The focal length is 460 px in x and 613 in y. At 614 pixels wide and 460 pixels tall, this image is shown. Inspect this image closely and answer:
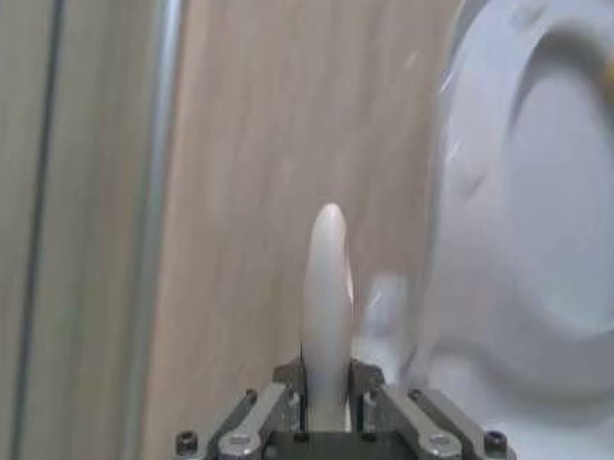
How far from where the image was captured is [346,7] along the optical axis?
89.8 centimetres

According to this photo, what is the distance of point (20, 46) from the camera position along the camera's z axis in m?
0.462

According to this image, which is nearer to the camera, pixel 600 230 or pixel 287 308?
pixel 600 230

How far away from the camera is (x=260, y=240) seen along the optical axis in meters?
0.884

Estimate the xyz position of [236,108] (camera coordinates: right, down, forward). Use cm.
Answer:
(-14.0, -17.6, 89.1)

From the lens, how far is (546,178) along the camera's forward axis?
24.61 inches

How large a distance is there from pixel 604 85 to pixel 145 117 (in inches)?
28.11

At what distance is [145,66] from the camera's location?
0.791 meters

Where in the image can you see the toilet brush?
(326,298)

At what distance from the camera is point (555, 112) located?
2.089ft

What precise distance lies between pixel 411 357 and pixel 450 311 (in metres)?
0.064

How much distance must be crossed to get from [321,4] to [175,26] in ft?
0.915

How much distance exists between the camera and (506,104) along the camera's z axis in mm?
585

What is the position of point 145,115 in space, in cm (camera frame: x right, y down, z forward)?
(-28.2, -14.8, 79.5)

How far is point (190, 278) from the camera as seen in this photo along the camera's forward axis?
87.5 cm

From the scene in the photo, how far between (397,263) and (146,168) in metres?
0.486

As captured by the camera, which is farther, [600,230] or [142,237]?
[142,237]

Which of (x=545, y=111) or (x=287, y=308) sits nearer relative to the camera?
(x=545, y=111)
